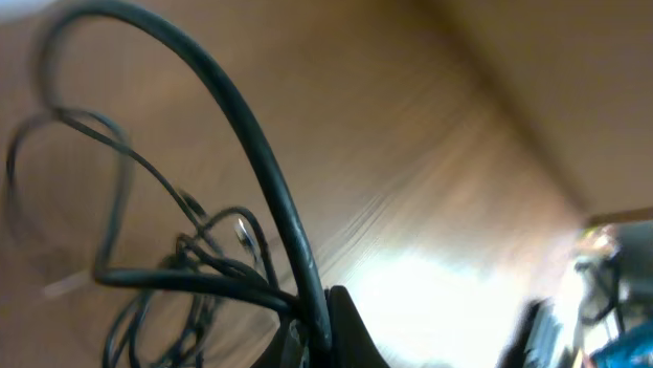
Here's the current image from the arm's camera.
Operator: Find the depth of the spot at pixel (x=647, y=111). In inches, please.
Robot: The range from the camera to the spot at pixel (x=647, y=111) is 24.4 in.
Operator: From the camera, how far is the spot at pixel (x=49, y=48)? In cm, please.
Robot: Relative to the camera, the spot at pixel (x=49, y=48) sits at a depth of 32.8 cm.
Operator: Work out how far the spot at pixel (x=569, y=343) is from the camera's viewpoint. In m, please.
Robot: The range from the camera to the spot at pixel (x=569, y=343) is 0.579 m.
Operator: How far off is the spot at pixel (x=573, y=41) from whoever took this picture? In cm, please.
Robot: The spot at pixel (x=573, y=41) is at a depth of 63.4 cm.
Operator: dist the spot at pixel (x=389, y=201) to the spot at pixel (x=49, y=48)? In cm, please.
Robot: As the crow flies, the spot at pixel (x=389, y=201) to the spot at pixel (x=49, y=48) is 42.2 cm.
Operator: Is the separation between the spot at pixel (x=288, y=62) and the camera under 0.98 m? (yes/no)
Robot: yes
